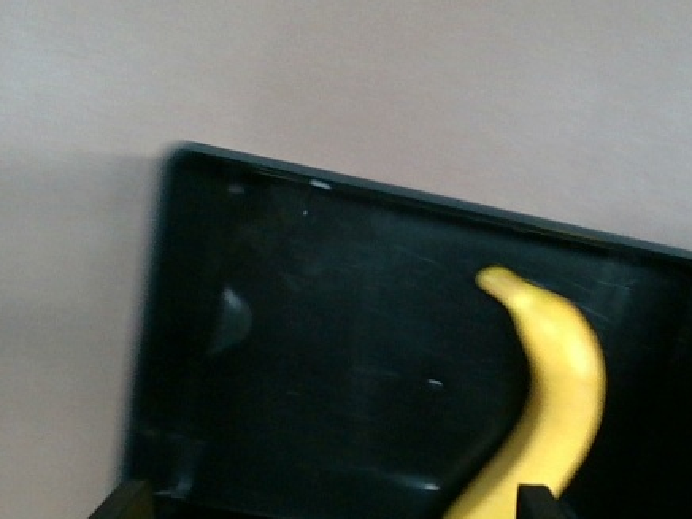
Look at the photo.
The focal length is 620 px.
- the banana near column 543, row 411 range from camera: 349mm.
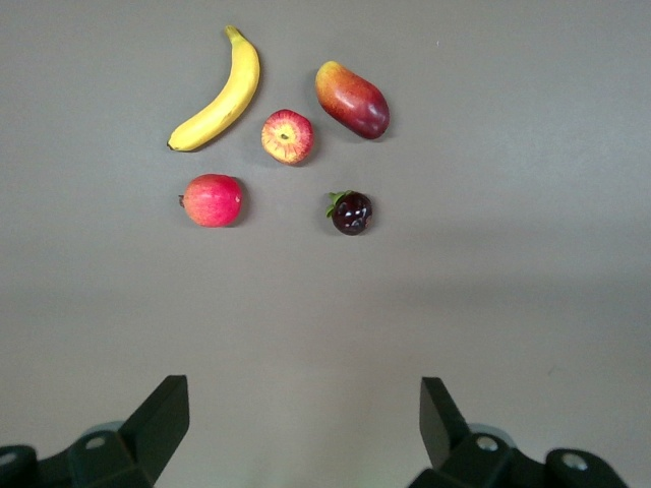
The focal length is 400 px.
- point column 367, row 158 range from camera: 580mm.
